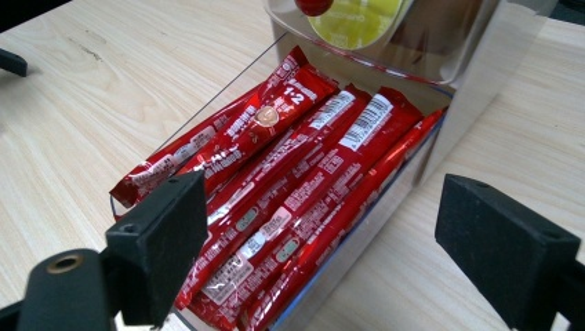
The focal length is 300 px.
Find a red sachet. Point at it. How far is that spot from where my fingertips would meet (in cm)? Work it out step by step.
Where the fingertips would meet: pixel (315, 182), depth ≈ 11.2 cm
Red sachet: pixel (265, 309), depth ≈ 12.4 cm
Forward = object depth - fingertip depth = 12.4 - 11.2 = 1.2 cm
Right of the fingertips ≈ -2.0 cm
Down from the fingertips ≈ 5.3 cm
Straight-line distance = √(forward² + right² + down²) = √(1.2² + (-2.0)² + 5.3²) = 5.8 cm
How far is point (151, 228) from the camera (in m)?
0.065
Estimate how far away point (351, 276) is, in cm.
18.9
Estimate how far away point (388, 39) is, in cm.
13.7
